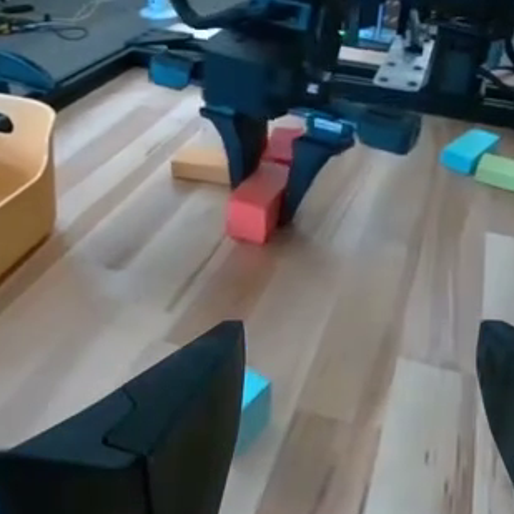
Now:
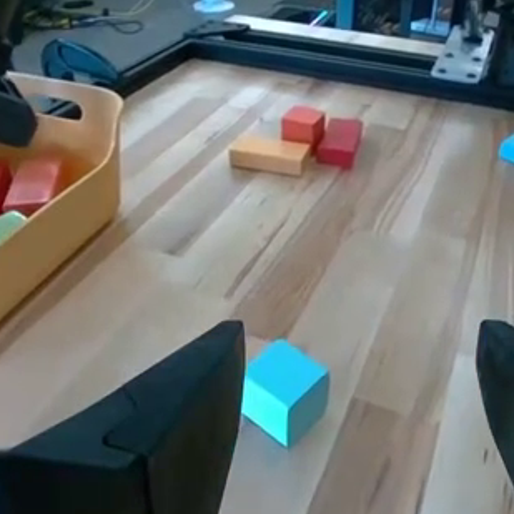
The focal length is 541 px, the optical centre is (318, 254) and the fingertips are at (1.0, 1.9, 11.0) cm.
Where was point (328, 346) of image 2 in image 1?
[271, 357]
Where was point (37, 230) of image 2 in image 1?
out of view
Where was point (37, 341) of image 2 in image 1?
out of view
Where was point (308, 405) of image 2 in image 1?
[252, 415]
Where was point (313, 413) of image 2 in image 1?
[257, 423]
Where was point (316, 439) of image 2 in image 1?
[261, 449]
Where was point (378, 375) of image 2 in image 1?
[321, 383]
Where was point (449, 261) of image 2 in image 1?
[392, 268]
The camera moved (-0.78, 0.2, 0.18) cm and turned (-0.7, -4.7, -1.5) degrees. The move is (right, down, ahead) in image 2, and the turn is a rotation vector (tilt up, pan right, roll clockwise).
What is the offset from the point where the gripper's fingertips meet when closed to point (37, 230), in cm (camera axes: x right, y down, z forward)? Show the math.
Match in image 1: out of view, so can't triangulate
Estimated depth ~ 29.9 cm
Right of the camera = (x - centre x) * depth / focal length = (37 - 318) * 29.9 / 541 = -15.5 cm
Down from the camera = (y - centre y) * depth / focal length = (230 - 254) * 29.9 / 541 = -1.3 cm
From the fingertips = (right, down, depth) - fingertips = (-15.5, -1.3, 29.9) - (1.0, 1.9, 11.0) = (-16.5, -3.2, 18.9) cm
Between the fingers? no
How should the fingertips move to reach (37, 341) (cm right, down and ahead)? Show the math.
Match in image 1: out of view, so can't triangulate
Estimated depth ~ 29.1 cm
Right of the camera = (x - centre x) * depth / focal length = (37 - 318) * 29.1 / 541 = -15.1 cm
Down from the camera = (y - centre y) * depth / focal length = (341 - 254) * 29.1 / 541 = 4.7 cm
From the fingertips = (right, down, depth) - fingertips = (-15.1, 4.7, 29.1) - (1.0, 1.9, 11.0) = (-16.1, 2.8, 18.1) cm
Between the fingers? no
